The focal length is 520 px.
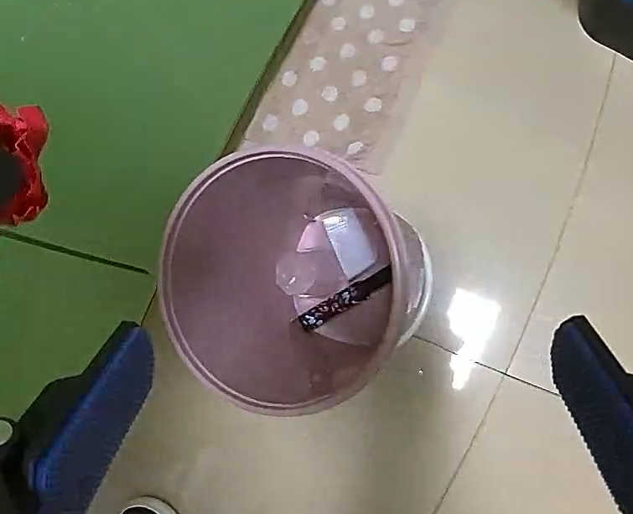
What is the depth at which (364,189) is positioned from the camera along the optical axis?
360mm

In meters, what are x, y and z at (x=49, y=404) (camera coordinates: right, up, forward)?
(-0.047, -0.028, 0.081)

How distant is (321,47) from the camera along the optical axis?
0.731m

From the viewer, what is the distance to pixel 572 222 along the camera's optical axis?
0.620 meters

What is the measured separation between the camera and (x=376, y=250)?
53.7 centimetres

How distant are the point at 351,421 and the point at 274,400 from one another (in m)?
0.273

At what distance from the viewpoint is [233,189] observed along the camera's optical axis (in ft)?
1.475

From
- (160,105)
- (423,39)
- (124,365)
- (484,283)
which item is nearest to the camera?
(124,365)

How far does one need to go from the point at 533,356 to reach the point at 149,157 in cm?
52.1

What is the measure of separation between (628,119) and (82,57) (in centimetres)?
68.5

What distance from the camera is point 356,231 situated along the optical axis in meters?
0.543

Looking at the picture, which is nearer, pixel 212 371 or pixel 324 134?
pixel 212 371

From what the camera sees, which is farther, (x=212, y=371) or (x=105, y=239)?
(x=105, y=239)

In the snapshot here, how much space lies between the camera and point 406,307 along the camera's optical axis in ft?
1.178

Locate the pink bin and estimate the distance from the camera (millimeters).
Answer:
(180, 279), 438 millimeters

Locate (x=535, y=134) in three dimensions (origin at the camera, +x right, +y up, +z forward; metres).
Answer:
(0.299, 0.162, 0.646)

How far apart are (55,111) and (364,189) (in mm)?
267

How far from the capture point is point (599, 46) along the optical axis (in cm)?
63.8

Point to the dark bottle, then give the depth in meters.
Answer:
[344, 304], 0.551 meters
